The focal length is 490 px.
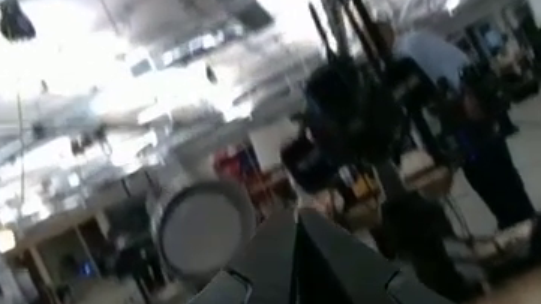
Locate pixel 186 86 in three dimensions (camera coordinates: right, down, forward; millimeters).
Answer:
(-822, -644, 4723)

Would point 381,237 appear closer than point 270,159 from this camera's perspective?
Yes

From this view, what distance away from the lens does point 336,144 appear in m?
0.570

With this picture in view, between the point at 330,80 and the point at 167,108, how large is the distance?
4.316 m

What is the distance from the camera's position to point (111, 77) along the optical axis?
467.3 centimetres

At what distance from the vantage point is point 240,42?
4.738 m

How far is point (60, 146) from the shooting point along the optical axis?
182.27 inches

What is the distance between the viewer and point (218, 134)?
4786 millimetres

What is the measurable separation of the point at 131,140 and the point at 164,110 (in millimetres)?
435

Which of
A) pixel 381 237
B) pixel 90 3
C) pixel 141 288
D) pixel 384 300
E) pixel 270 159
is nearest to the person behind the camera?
pixel 384 300

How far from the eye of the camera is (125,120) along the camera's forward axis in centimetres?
471.1

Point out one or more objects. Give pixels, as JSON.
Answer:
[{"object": "person", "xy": [459, 114]}]

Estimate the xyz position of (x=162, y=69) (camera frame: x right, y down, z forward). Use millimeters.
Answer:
(-1052, -803, 4696)

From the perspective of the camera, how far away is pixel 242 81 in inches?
187.96

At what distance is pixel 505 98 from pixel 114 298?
3.679 m

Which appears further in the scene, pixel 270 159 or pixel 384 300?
pixel 270 159

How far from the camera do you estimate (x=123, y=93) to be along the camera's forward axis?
4.707m

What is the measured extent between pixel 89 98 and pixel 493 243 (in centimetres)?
454.6
